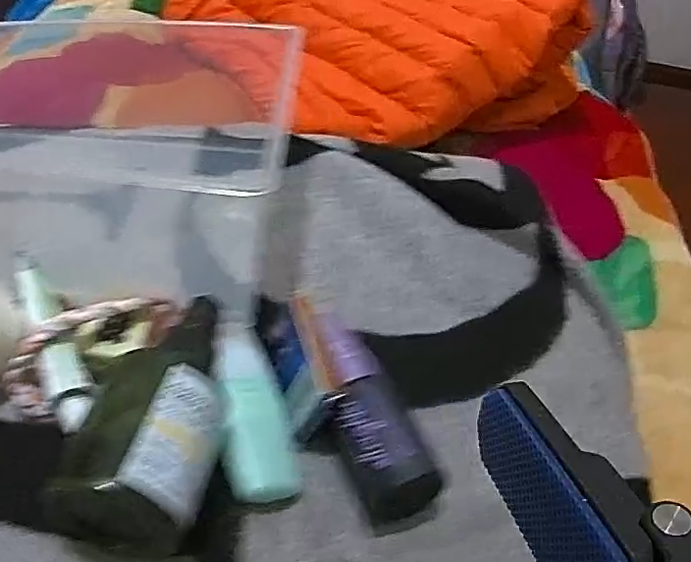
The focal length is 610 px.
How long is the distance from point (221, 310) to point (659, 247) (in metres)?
0.44

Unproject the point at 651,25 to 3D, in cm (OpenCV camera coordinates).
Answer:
(111.7, -83.4, 179.8)

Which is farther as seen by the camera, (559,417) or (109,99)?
(109,99)

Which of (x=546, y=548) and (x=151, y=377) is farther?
(x=151, y=377)

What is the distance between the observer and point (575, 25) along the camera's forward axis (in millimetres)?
543

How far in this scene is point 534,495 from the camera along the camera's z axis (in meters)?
0.09

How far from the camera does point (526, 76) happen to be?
1.774 ft

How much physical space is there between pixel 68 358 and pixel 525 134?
53.6 centimetres

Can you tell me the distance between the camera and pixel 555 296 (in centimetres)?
27.4

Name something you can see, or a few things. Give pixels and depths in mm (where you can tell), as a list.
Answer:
- clear plastic box (37,158)
- purple bottle (376,433): 187 mm
- dark green bottle (155,443): 150 mm
- mint bottle (258,433): 192 mm

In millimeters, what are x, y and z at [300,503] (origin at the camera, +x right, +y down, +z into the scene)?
(-12, 73, 189)

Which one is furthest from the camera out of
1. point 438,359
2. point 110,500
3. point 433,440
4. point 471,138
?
point 471,138

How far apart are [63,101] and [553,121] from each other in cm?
51.1

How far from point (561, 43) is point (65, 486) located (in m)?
0.58

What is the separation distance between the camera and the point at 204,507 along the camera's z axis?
18.0cm

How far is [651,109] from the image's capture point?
1.82 meters

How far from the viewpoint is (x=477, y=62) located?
518 mm

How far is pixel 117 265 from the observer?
0.709ft
